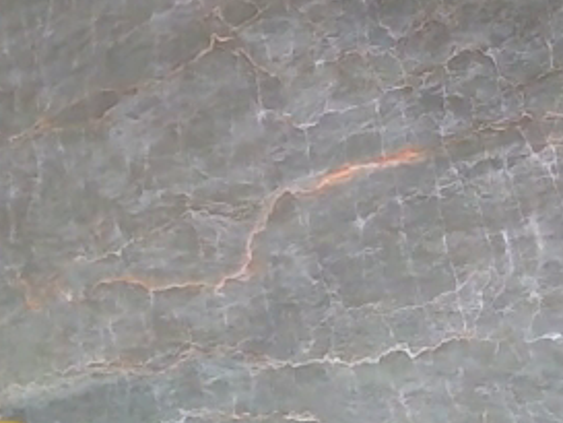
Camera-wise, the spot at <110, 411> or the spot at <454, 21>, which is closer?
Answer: The spot at <454, 21>.
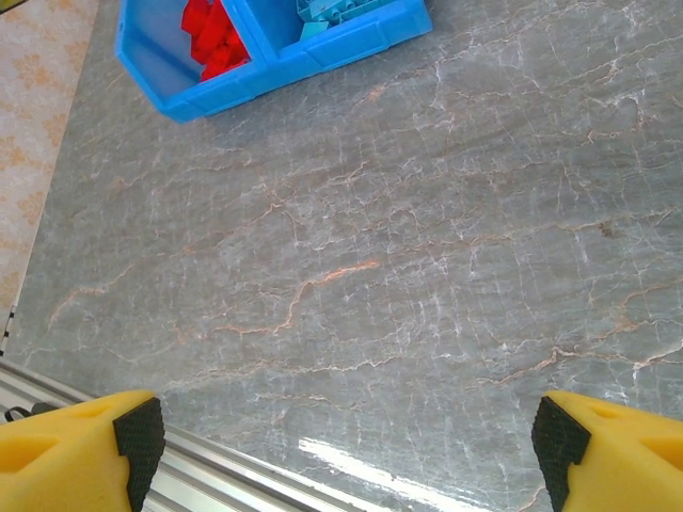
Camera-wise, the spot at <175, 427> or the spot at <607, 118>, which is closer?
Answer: The spot at <607, 118>.
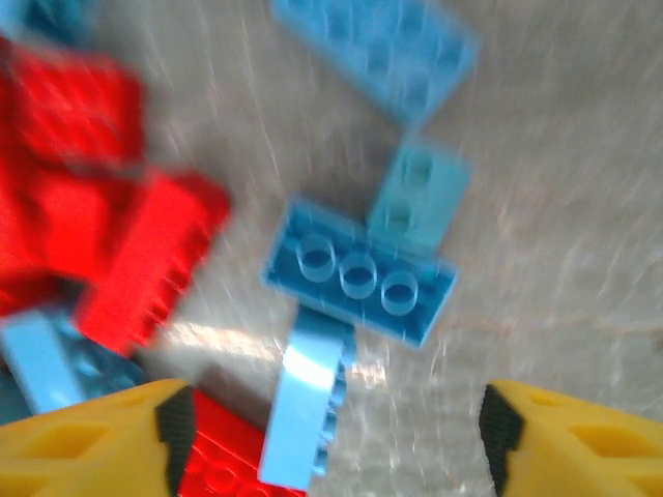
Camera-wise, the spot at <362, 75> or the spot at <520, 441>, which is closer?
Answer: The spot at <520, 441>.
